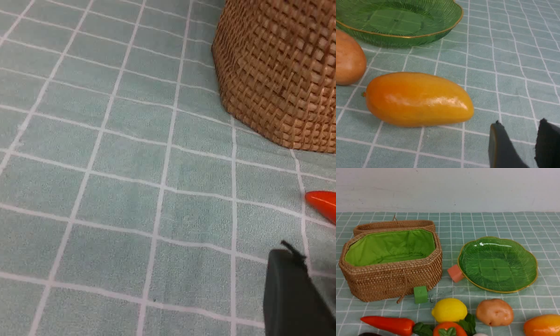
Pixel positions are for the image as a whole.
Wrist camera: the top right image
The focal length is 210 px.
### Camera distance of the spot at pixel x=407, y=137? Give it in centimeters. Leave out the unit.
23.1

### What's the z-distance of the mango at x=417, y=99 from the camera? Give it in centimeters. Leave out the unit.
20.8

### Of the spot at pixel x=449, y=99 and the spot at pixel x=531, y=138, which one is farther from the camera?
spot at pixel x=531, y=138

### Of the spot at pixel x=359, y=94 and the spot at pixel x=529, y=88, which has the smaller depth?
spot at pixel x=359, y=94

### Distance of the spot at pixel x=445, y=12 from the lens? Give it in centimeters. Leave out the unit.
44.0

